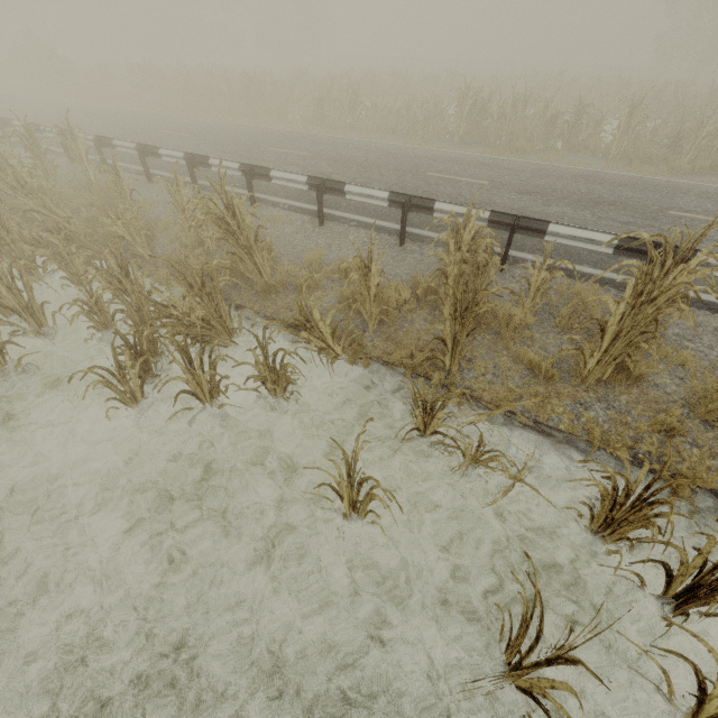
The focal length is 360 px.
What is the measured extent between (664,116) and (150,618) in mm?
21411

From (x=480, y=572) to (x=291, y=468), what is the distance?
2362 mm

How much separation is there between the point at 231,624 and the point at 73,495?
97.9 inches

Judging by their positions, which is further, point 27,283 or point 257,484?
point 27,283

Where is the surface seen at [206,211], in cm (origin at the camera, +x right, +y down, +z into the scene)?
(-219, -213, 518)

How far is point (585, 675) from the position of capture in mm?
3014

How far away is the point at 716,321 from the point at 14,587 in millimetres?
9342

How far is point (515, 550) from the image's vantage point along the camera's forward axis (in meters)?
3.75

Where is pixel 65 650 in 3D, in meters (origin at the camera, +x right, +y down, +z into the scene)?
(-2.55, 2.53, 3.12)

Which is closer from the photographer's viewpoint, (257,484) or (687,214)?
(257,484)

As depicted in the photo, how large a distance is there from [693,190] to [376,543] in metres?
12.1

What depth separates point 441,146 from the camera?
1365 centimetres

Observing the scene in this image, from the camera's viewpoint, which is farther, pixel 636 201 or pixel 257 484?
pixel 636 201

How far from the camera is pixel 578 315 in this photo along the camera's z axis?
5.06 meters

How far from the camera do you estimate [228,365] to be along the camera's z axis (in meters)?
5.78

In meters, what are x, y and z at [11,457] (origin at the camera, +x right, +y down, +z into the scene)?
(-4.39, 1.24, 4.54)

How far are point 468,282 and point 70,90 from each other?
3355cm

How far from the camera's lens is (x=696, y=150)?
38.5 ft

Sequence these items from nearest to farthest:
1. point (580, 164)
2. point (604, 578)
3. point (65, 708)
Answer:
point (65, 708)
point (604, 578)
point (580, 164)

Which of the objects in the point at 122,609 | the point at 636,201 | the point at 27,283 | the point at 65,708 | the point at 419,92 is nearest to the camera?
the point at 65,708
